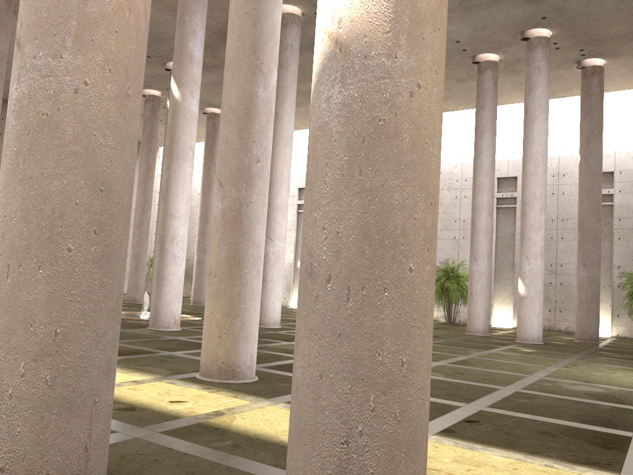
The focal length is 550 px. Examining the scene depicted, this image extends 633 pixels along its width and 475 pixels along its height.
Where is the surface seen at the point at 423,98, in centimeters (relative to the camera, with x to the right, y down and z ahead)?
(59, -77, 301)

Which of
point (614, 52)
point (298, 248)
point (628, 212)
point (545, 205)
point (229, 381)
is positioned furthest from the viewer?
point (298, 248)

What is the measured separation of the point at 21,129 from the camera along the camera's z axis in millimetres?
3255

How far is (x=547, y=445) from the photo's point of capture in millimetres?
5328

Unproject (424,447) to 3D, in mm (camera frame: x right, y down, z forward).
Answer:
(590, 1141, 2981)

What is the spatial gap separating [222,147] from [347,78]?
518 cm

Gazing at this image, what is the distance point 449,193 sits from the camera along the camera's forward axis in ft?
94.0

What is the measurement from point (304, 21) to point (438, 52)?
17.3 m

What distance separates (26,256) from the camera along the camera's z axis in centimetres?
316

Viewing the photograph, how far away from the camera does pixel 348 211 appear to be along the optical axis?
2.91 m

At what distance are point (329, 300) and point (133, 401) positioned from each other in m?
4.06

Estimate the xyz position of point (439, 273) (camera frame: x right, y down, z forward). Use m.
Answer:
(5.89, 1.74, 26.31)

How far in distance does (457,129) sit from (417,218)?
2731 cm

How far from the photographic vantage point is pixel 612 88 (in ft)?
76.0

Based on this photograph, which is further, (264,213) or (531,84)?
(531,84)

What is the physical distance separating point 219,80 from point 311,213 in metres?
23.6

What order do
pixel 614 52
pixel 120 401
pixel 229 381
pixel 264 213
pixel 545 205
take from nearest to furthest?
pixel 120 401 < pixel 229 381 < pixel 264 213 < pixel 545 205 < pixel 614 52

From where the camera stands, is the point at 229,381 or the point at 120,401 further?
the point at 229,381

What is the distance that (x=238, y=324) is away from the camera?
7631mm

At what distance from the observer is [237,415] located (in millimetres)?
5705

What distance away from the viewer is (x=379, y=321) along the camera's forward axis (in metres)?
2.84

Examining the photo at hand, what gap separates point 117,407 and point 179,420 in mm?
821

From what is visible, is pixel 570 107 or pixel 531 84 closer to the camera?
pixel 531 84
